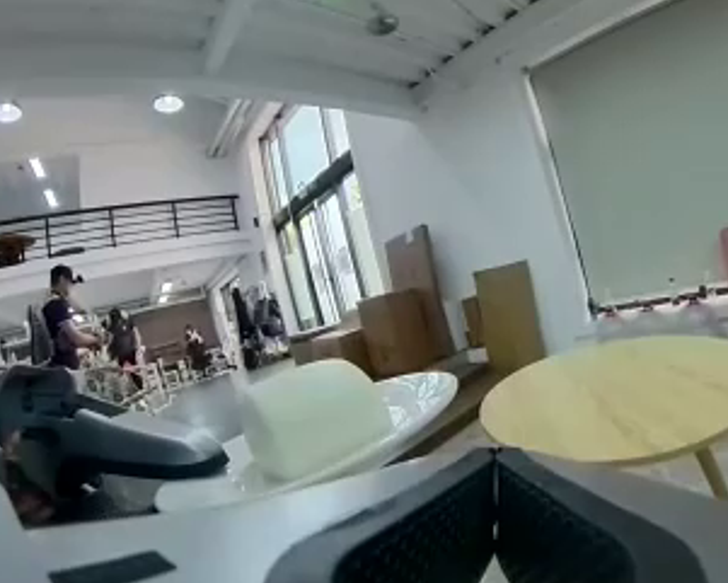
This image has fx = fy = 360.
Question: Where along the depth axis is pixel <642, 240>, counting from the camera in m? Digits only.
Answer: 2.03

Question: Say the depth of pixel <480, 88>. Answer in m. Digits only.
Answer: 2.81

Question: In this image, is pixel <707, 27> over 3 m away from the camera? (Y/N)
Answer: N.

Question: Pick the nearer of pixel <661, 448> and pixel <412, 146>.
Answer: pixel <661, 448>

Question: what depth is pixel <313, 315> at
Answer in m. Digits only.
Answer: 6.79

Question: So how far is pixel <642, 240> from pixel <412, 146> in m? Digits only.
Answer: 2.43

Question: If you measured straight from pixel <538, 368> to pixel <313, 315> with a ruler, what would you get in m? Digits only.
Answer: 6.10

